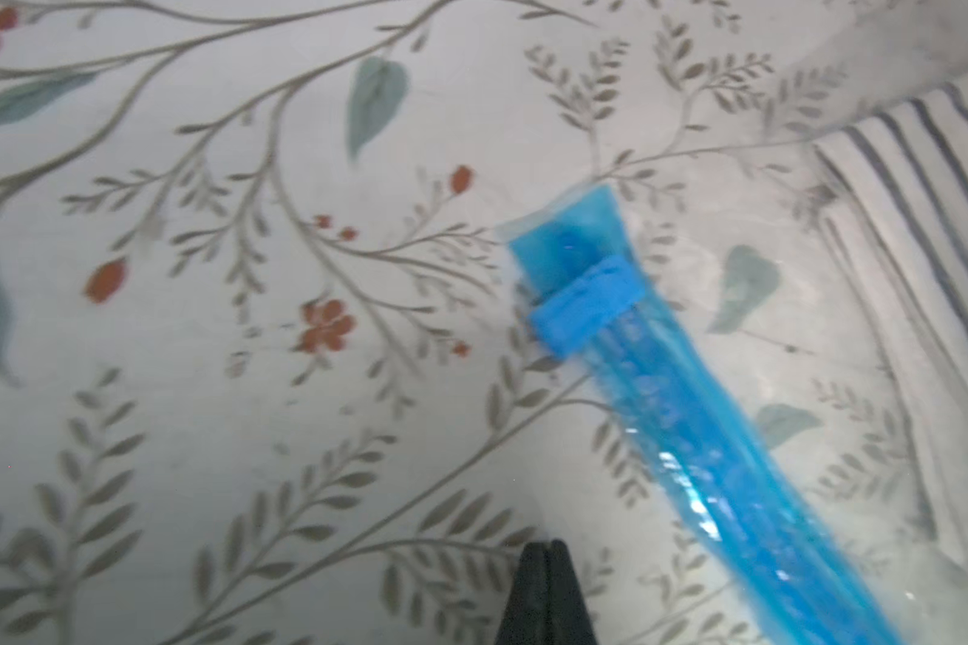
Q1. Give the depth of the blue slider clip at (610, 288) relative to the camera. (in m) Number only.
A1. 0.105

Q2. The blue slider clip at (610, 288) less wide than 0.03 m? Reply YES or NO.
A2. YES

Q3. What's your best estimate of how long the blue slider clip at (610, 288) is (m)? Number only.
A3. 0.031

